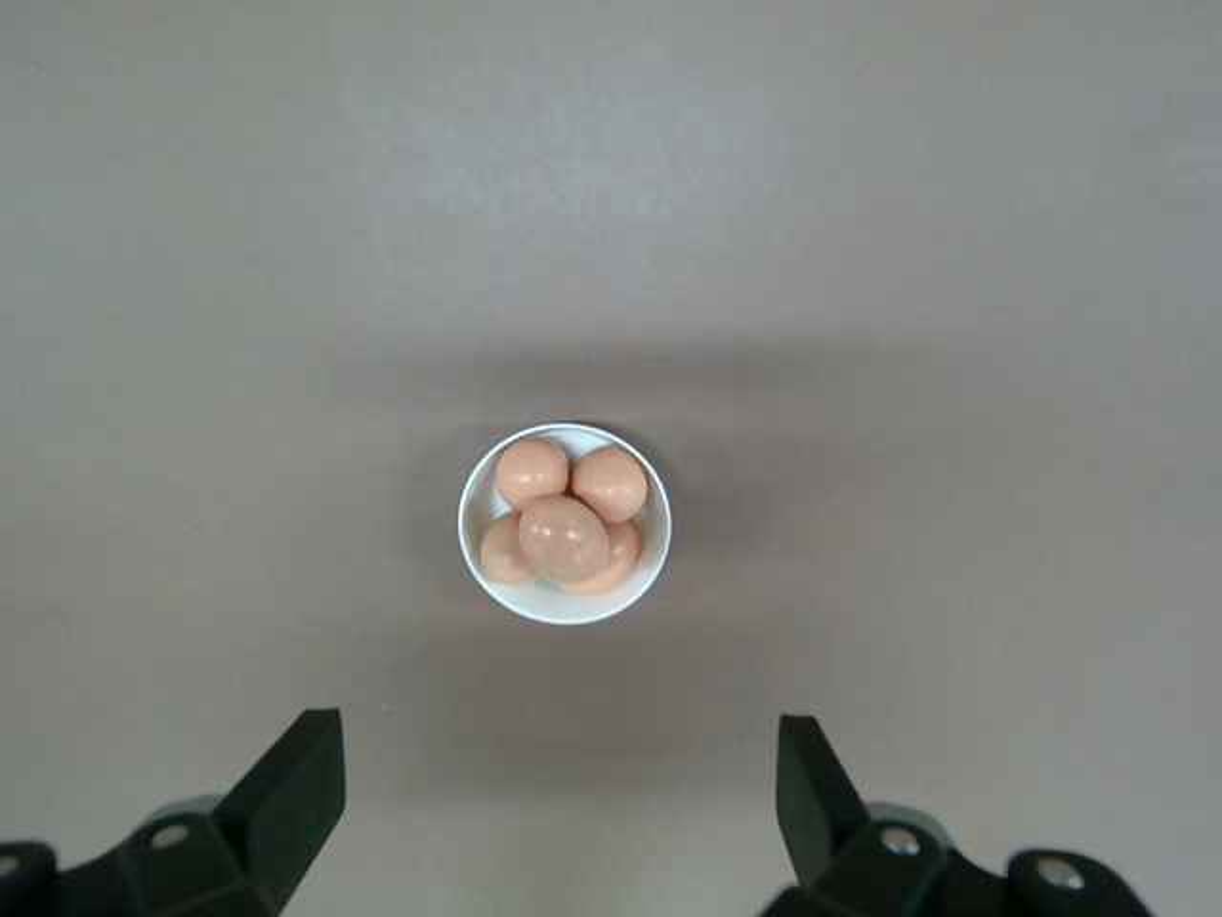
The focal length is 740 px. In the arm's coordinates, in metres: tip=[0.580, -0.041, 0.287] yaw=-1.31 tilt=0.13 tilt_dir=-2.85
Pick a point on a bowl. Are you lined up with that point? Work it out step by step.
Bowl: at (541, 600)
Spot straight below the gripper: (588, 457)
Error right in the picture ≈ -0.030 m
Error up in the picture ≈ -0.085 m
Picture right, in the arm's axes = (cos(yaw), sin(yaw)) = (cos(-1.31), sin(-1.31)) = (0.258, -0.966)
Picture up, in the arm's axes = (-sin(yaw), cos(yaw)) = (0.966, 0.258)
Move = error right × picture right + error up × picture up = -0.030 × (0.258, -0.966) + (-0.085) × (0.966, 0.258) = (-0.090, 0.007) m
Goal = tip + move = (0.580, -0.041) + (-0.090, 0.007) = (0.490, -0.034) m
Length of the move = √((-0.090)² + 0.007²) = 0.090 m
Lined up (within 0.02 m)? 0.090 ≥ 0.02, so no
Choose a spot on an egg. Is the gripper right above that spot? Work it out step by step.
Egg: at (566, 545)
Spot straight below the gripper: (588, 457)
Error right in the picture ≈ -0.012 m
Error up in the picture ≈ -0.039 m
Picture right, in the arm's axes = (cos(yaw), sin(yaw)) = (cos(-1.31), sin(-1.31)) = (0.258, -0.966)
Picture up, in the arm's axes = (-sin(yaw), cos(yaw)) = (0.966, 0.258)
Move = error right × picture right + error up × picture up = -0.012 × (0.258, -0.966) + (-0.039) × (0.966, 0.258) = (-0.041, 0.002) m
Goal = tip + move = (0.580, -0.041) + (-0.041, 0.002) = (0.539, -0.039) m
Length of the move = √((-0.041)² + 0.002²) = 0.041 m
Lined up (within 0.02 m)? 0.041 ≥ 0.02, so no
